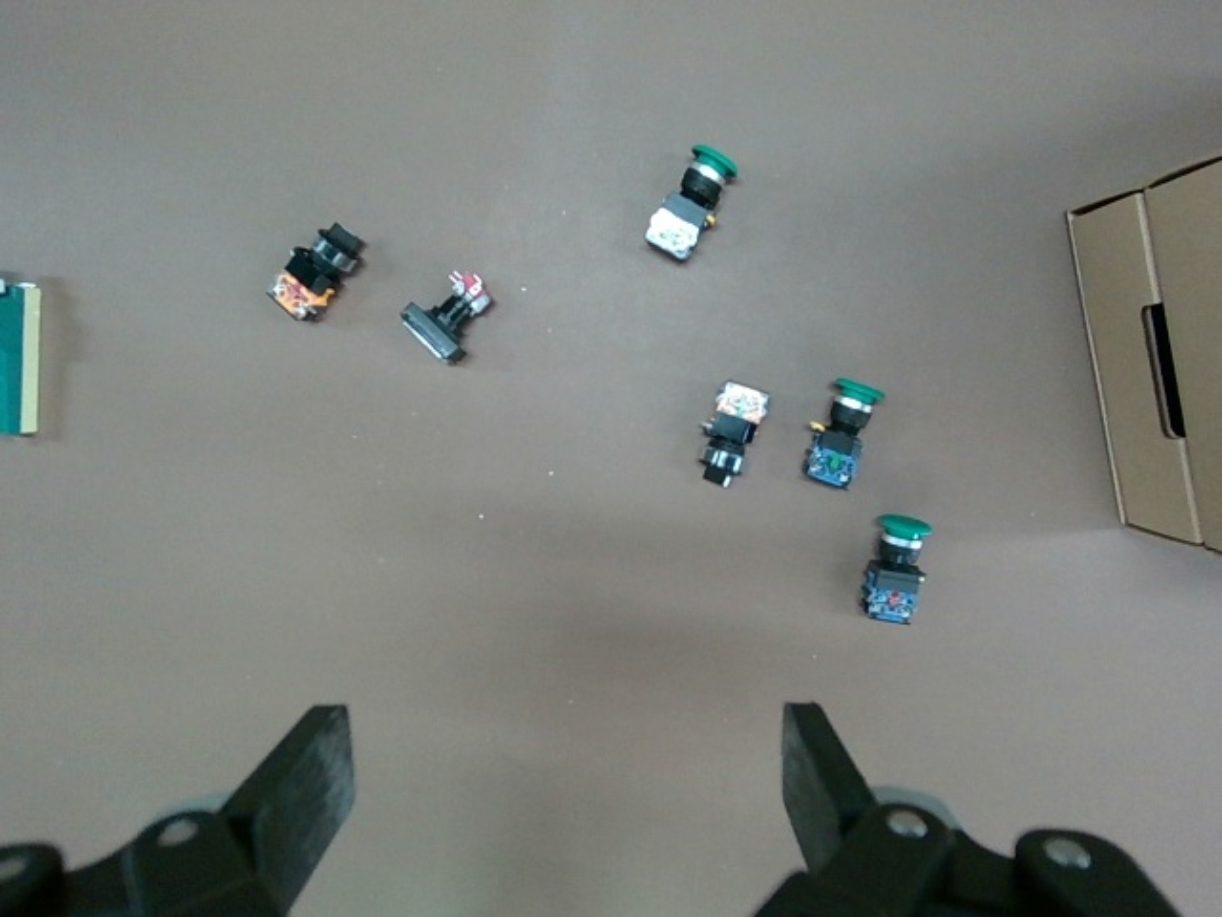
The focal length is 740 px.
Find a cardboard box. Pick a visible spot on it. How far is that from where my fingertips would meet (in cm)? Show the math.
Where the fingertips would meet: at (567, 730), depth: about 16.4 cm
Cardboard box: at (1148, 243), depth: about 46.5 cm
Forward = object depth - fingertip depth = 46.5 - 16.4 = 30.1 cm
Right of the fingertips: about 34.9 cm
Down from the fingertips: about -19.8 cm
Distance = sqrt(forward^2 + right^2 + down^2) = sqrt(30.1^2 + 34.9^2 + (-19.8)^2) = 50.2 cm
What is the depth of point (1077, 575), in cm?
56.8
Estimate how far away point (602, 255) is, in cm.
56.7
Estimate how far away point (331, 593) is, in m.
0.61
